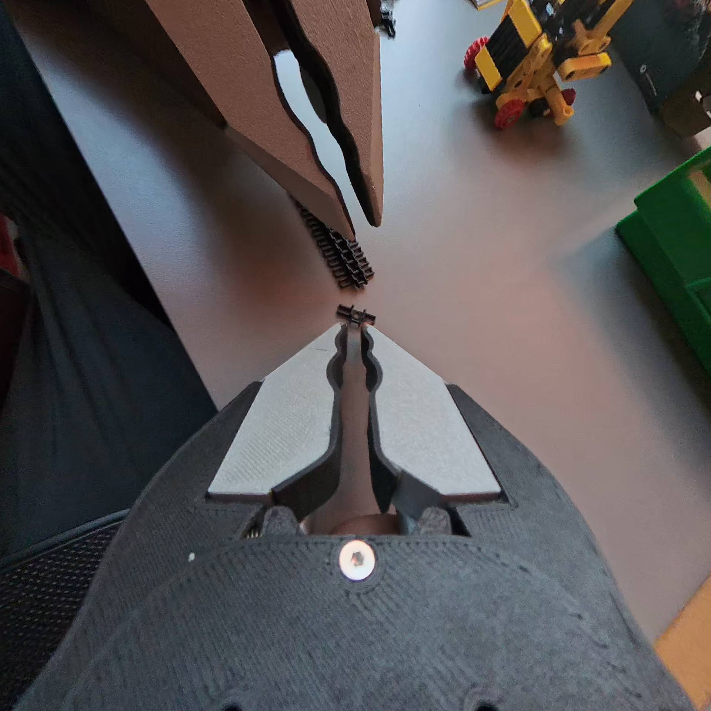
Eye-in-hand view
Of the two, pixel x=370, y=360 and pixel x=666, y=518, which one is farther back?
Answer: pixel x=666, y=518
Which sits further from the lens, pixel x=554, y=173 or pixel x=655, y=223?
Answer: pixel x=554, y=173
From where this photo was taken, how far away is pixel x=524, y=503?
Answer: approx. 6.3 cm
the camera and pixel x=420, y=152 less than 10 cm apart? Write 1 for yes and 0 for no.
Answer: 0
